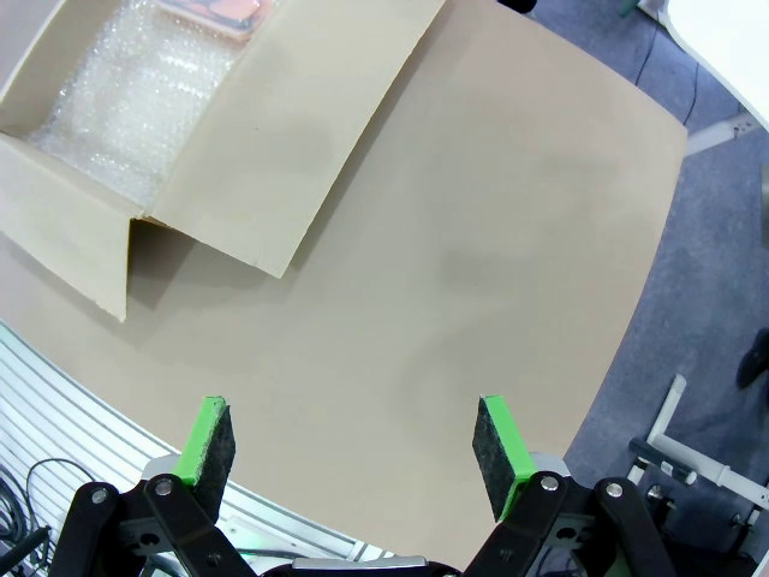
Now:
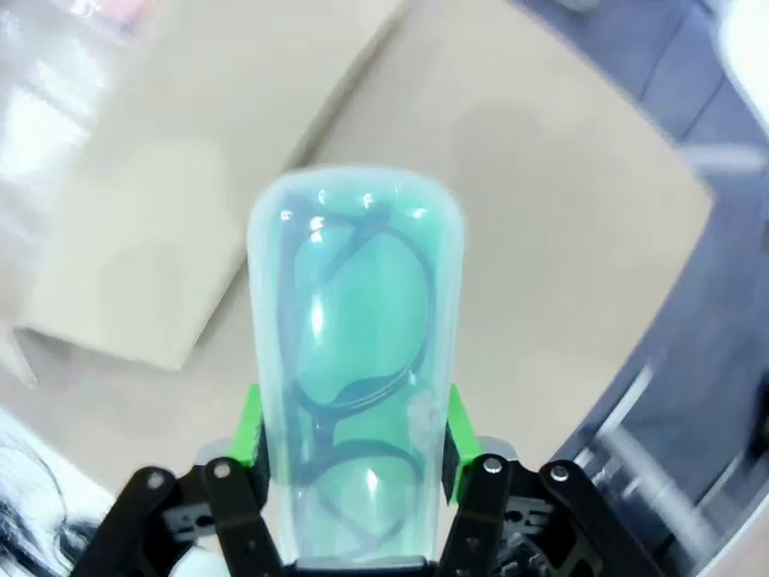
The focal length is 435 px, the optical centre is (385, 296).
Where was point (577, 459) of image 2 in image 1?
[630, 476]
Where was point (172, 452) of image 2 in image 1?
[262, 388]
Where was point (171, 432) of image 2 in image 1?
[262, 363]
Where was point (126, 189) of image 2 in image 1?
[258, 107]
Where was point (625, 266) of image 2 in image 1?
[631, 178]
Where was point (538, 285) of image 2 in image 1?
[569, 195]
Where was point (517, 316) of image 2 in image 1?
[558, 221]
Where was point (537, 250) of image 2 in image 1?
[561, 168]
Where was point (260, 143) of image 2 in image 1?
[354, 86]
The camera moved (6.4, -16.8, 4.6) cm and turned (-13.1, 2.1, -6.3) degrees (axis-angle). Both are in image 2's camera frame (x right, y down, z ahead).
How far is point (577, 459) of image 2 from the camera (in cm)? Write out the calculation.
Same point in image 1: (630, 476)
Lens distortion: too large to triangulate
Estimated depth ≈ 144.1 cm
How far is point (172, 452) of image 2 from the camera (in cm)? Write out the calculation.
Same point in image 1: (262, 388)
Lens distortion: too large to triangulate
Estimated depth ≈ 36.4 cm
